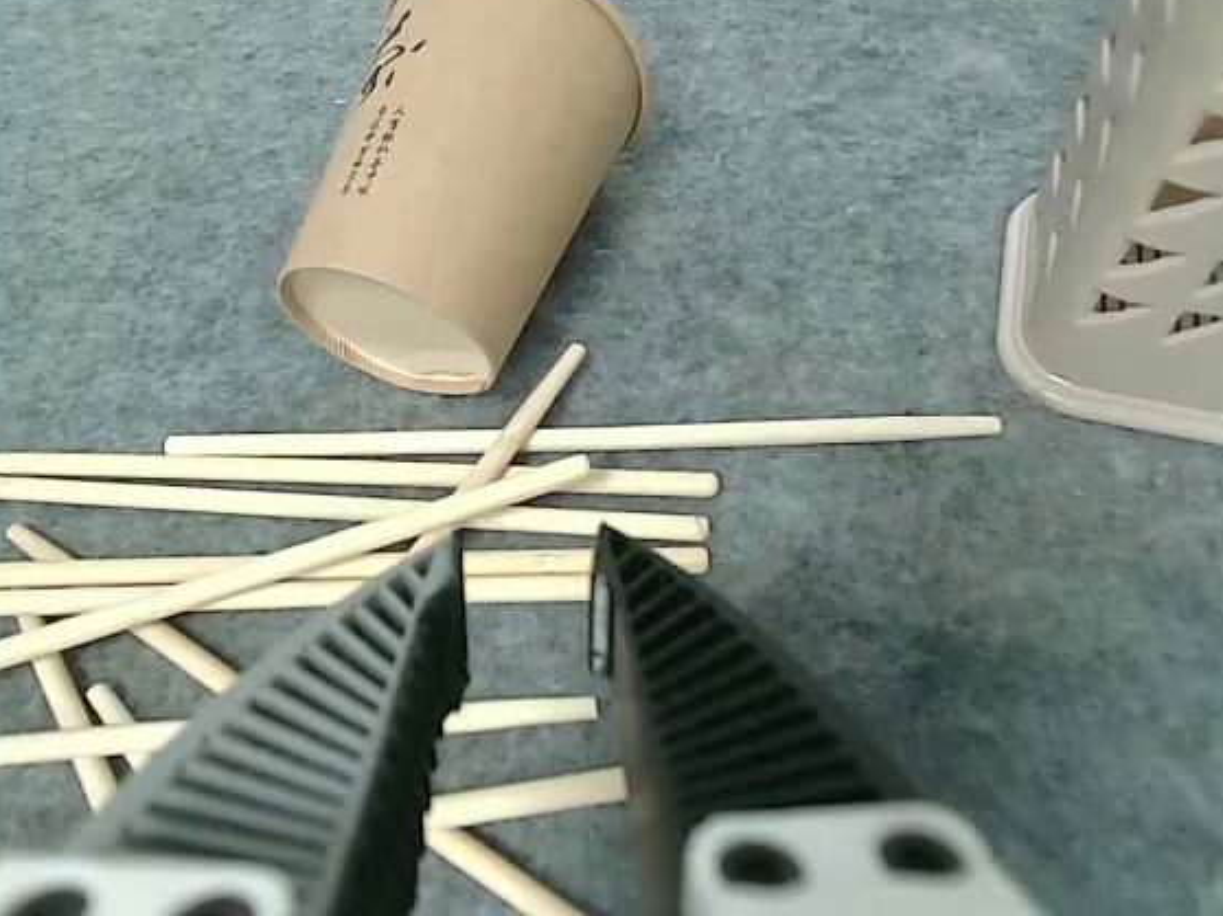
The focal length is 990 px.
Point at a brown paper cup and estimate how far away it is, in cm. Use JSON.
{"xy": [496, 106], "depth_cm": 20.7}
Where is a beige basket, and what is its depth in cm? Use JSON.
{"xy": [1138, 257], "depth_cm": 17.7}
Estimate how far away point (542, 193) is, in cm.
21.2
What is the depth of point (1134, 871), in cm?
16.8
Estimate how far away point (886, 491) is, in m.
0.21
